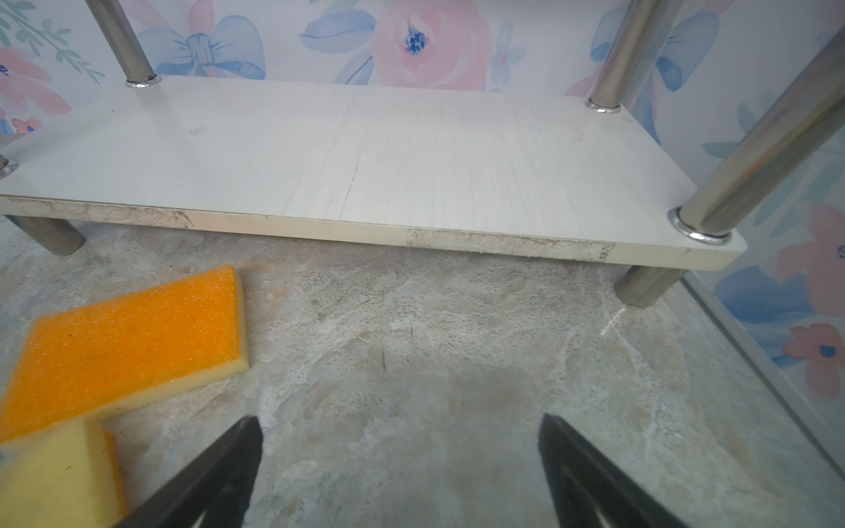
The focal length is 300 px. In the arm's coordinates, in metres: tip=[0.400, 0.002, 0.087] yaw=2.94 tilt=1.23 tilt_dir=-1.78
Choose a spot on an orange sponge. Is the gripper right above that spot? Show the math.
Orange sponge: at (110, 356)
Going straight down, the gripper lands at: (395, 482)
Offset right in the picture ≈ -0.164 m
Offset up in the picture ≈ 0.055 m
Picture right, in the arm's axes = (cos(yaw), sin(yaw)) = (cos(2.94), sin(2.94)) = (-0.980, 0.200)
Picture up, in the arm's axes = (-sin(yaw), cos(yaw)) = (-0.200, -0.980)
Move = offset right × picture right + offset up × picture up = -0.164 × (-0.980, 0.200) + 0.055 × (-0.200, -0.980) = (0.150, -0.087) m
New position = tip + move = (0.400, 0.002) + (0.150, -0.087) = (0.550, -0.085) m
Distance to move = √(0.150² + (-0.087)²) = 0.173 m
Lined up (within 0.02 m)? 0.173 ≥ 0.02, so no
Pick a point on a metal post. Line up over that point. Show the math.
Metal post: at (737, 178)
Going straight down, the gripper lands at: (395, 482)
Offset right in the picture ≈ 0.176 m
Offset up in the picture ≈ 0.104 m
Picture right, in the arm's axes = (cos(yaw), sin(yaw)) = (cos(2.94), sin(2.94)) = (-0.980, 0.200)
Picture up, in the arm's axes = (-sin(yaw), cos(yaw)) = (-0.200, -0.980)
Move = offset right × picture right + offset up × picture up = 0.176 × (-0.980, 0.200) + 0.104 × (-0.200, -0.980) = (-0.193, -0.067) m
New position = tip + move = (0.400, 0.002) + (-0.193, -0.067) = (0.207, -0.065) m
Distance to move = √((-0.193)² + (-0.067)²) = 0.204 m
Lined up before the move (within 0.02 m)? 0.204 ≥ 0.02, so no
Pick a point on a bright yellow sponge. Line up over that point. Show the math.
Bright yellow sponge: at (60, 482)
Going straight down, the gripper lands at: (395, 482)
Offset right in the picture ≈ -0.152 m
Offset up in the picture ≈ -0.001 m
Picture right, in the arm's axes = (cos(yaw), sin(yaw)) = (cos(2.94), sin(2.94)) = (-0.980, 0.200)
Picture up, in the arm's axes = (-sin(yaw), cos(yaw)) = (-0.200, -0.980)
Move = offset right × picture right + offset up × picture up = -0.152 × (-0.980, 0.200) + (-0.001) × (-0.200, -0.980) = (0.149, -0.029) m
New position = tip + move = (0.400, 0.002) + (0.149, -0.029) = (0.549, -0.027) m
Distance to move = √(0.149² + (-0.029)²) = 0.152 m
Lined up before the move (within 0.02 m)? 0.152 ≥ 0.02, so no
